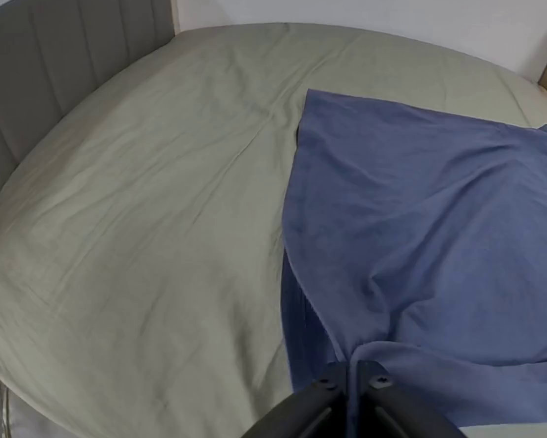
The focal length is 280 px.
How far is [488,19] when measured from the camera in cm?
66.3

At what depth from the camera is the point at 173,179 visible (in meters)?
0.330

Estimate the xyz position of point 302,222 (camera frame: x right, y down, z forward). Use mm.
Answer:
(27, 4, 265)

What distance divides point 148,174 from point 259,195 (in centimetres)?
15.9

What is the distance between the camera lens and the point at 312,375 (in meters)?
0.177

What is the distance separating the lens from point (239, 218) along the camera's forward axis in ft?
0.917

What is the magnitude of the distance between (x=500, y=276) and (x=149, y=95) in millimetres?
656

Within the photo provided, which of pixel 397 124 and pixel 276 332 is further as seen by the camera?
pixel 397 124

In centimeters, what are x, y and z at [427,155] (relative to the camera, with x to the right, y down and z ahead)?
(20.0, -9.0, 32.8)

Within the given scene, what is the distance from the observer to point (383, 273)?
22.1 cm

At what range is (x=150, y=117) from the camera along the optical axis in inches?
17.80

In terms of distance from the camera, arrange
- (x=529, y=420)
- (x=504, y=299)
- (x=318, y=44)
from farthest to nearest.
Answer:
(x=318, y=44) > (x=504, y=299) > (x=529, y=420)

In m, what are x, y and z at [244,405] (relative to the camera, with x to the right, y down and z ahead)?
(-0.027, 0.127, 0.168)

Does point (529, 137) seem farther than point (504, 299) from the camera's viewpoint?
Yes

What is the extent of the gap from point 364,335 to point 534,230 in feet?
0.888

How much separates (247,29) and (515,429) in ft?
3.791

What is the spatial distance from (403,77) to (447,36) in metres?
0.585

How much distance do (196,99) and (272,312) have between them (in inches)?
16.27

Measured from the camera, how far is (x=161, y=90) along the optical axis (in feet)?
1.743

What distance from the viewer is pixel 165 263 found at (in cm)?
25.3

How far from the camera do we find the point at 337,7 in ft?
2.731

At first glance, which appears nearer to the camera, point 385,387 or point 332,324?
point 385,387

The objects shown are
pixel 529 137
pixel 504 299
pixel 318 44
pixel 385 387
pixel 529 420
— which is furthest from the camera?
pixel 318 44
